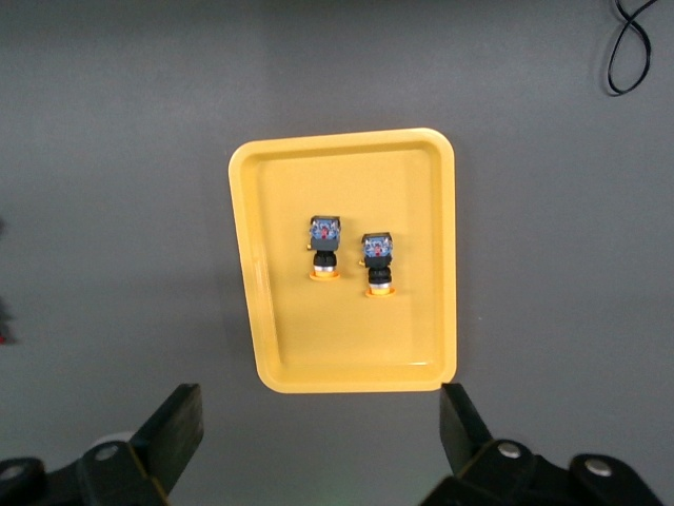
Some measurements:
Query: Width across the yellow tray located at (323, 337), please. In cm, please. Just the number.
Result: 26.3
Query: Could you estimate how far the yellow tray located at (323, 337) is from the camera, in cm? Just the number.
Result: 56.2
